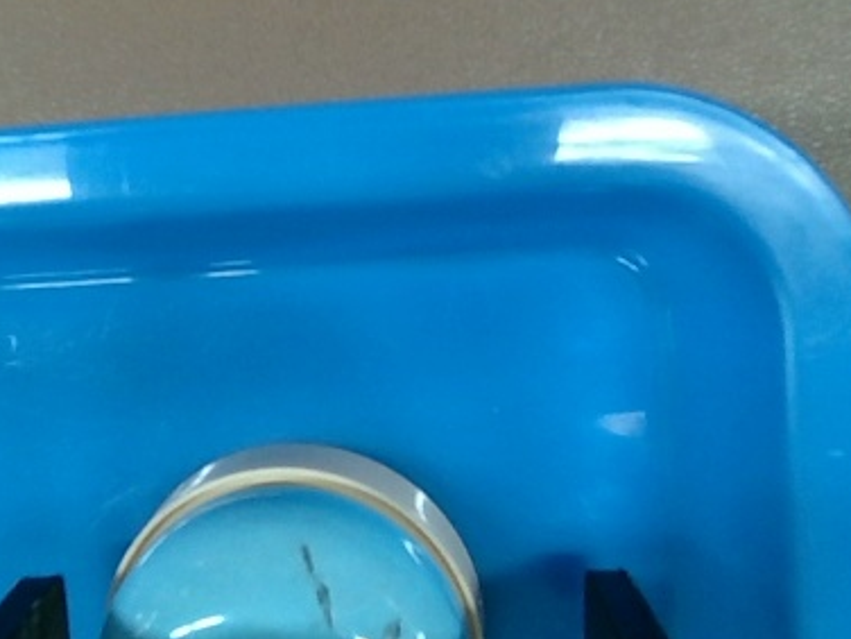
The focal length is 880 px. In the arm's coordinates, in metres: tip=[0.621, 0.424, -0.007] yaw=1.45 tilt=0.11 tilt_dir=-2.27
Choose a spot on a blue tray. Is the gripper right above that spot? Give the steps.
Blue tray: pixel (587, 309)
Spot straight below the gripper: (325, 587)
Error right in the image ≈ 0.047 m
Error up in the image ≈ 0.053 m
Image right, in the arm's axes = (cos(yaw), sin(yaw)) = (cos(1.45), sin(1.45)) = (0.121, 0.993)
Image up, in the arm's axes = (-sin(yaw), cos(yaw)) = (-0.993, 0.121)
Move = error right · image right + error up · image up = 0.047 · (0.121, 0.993) + 0.053 · (-0.993, 0.121) = (-0.047, 0.053) m
Goal = tip + move = (0.621, 0.424) + (-0.047, 0.053) = (0.574, 0.477) m
Distance to move = √((-0.047)² + 0.053²) = 0.071 m
Lined up (within 0.02 m)? 0.071 ≥ 0.02, so no
